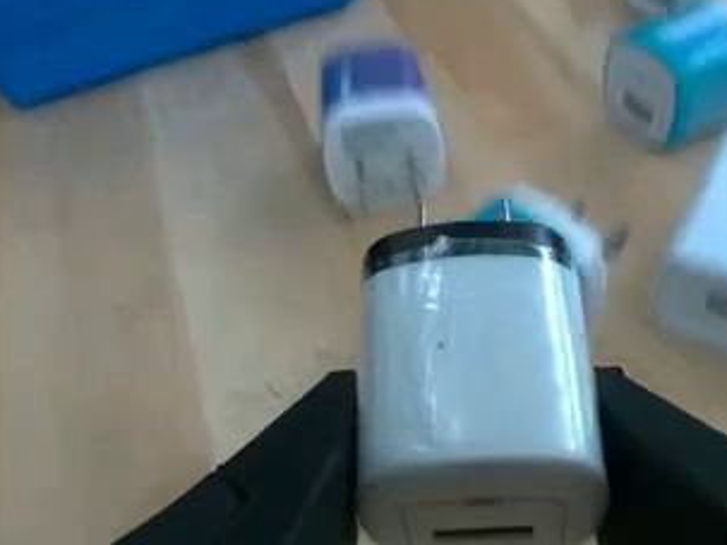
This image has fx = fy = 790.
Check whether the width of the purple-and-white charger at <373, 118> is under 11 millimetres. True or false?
false
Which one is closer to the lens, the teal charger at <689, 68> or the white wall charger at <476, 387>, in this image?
the white wall charger
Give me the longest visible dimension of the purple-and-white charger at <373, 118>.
~44 millimetres
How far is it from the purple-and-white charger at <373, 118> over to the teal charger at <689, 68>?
~81 millimetres
